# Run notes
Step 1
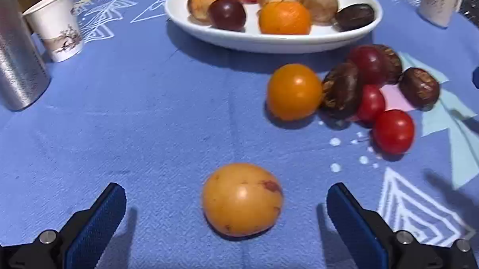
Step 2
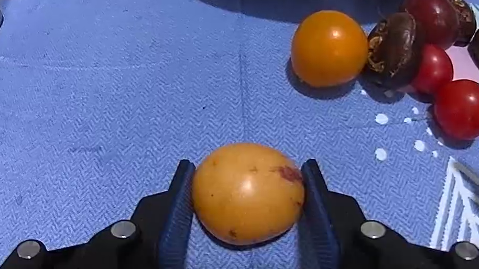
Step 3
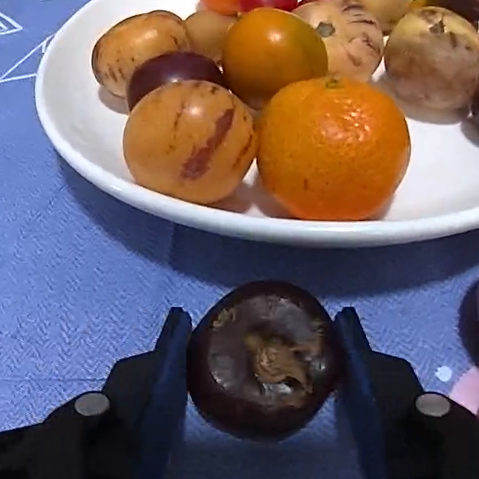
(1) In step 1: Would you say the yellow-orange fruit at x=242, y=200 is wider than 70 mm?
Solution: no
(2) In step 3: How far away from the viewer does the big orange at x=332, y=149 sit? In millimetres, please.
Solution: approx. 116 mm
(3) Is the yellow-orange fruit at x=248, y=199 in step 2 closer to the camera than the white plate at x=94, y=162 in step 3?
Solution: yes
